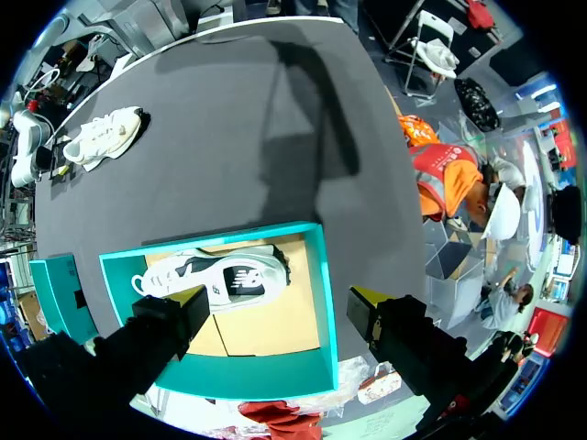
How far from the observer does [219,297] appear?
10.14 inches

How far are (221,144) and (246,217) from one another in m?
0.159

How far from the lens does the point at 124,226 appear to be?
355 mm

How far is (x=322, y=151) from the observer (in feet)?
1.203

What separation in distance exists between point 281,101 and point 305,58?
0.538 feet

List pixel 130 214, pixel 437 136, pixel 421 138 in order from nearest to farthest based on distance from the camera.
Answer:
pixel 130 214 < pixel 421 138 < pixel 437 136

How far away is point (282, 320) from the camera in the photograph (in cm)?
35.8

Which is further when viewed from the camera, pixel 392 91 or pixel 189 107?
pixel 392 91

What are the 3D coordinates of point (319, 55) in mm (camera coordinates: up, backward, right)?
(421, -366, 88)

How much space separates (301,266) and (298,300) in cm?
7.1

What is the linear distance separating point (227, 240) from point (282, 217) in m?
0.159

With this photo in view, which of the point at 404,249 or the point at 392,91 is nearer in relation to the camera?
the point at 404,249

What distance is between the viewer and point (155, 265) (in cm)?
29.6

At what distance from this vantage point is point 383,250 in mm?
370

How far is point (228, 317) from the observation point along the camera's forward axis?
13.97 inches

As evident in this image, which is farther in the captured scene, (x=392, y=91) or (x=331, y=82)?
(x=392, y=91)

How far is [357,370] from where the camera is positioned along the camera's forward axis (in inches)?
40.00

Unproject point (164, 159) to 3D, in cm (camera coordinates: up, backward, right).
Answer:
(12.9, -35.8, -26.8)

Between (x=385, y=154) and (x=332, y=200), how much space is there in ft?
0.548

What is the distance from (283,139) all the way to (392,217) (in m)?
0.277

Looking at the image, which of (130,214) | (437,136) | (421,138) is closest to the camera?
(130,214)

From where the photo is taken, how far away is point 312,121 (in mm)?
366

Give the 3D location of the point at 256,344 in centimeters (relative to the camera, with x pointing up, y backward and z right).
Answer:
(-27.4, -35.4, -6.4)
